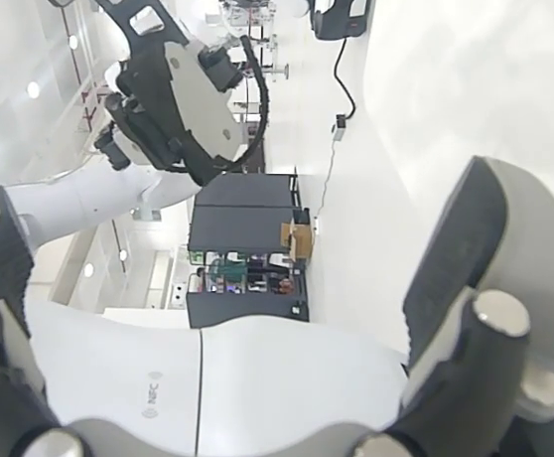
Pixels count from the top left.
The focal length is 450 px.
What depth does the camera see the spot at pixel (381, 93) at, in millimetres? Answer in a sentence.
The spot at pixel (381, 93) is at a depth of 579mm.

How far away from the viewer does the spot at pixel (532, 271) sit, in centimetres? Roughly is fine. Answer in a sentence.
The depth of the spot at pixel (532, 271) is 8cm.

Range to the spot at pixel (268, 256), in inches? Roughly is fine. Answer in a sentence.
From the viewpoint of this photo, the spot at pixel (268, 256) is 220in away.

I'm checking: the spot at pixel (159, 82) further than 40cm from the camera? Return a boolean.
false

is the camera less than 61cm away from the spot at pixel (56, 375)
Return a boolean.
true

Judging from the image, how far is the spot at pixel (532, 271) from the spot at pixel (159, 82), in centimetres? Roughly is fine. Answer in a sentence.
distance from the spot at pixel (532, 271) to the spot at pixel (159, 82) is roughly 14cm

